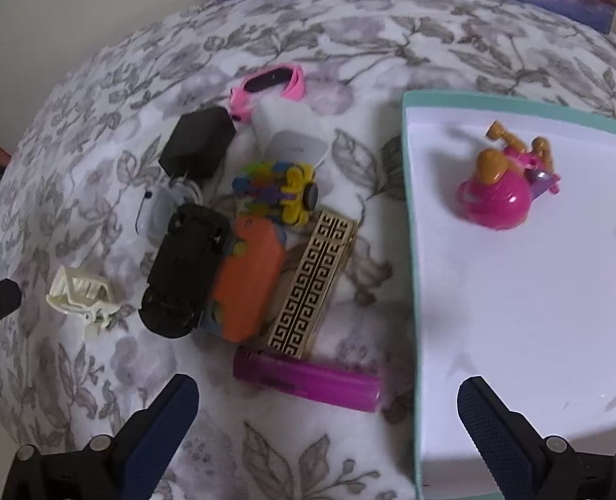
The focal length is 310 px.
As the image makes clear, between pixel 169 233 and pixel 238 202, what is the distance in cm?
5.9

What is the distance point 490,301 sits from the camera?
0.474 ft

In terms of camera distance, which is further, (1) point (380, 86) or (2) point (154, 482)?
(1) point (380, 86)

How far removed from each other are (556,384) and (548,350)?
20 millimetres

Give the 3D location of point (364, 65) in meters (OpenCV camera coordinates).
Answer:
(0.044, -0.155, 0.225)

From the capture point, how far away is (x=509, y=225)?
0.136m

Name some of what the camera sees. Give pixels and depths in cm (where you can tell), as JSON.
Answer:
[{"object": "pink toy", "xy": [502, 195], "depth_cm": 12.9}, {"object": "teal-rimmed tray", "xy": [420, 283]}]

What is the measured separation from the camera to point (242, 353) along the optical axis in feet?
0.516

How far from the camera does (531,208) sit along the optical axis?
0.509ft

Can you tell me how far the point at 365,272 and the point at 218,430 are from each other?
0.126 m

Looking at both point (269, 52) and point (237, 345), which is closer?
point (237, 345)

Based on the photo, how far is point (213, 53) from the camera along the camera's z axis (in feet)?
0.958

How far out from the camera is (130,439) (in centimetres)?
6.2

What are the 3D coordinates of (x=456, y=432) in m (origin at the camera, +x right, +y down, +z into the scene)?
(0.076, 0.092, 0.126)

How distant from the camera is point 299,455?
0.141 meters

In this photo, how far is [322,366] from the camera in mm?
149

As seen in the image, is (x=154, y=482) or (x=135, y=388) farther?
(x=135, y=388)

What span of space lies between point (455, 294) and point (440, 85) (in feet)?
0.528
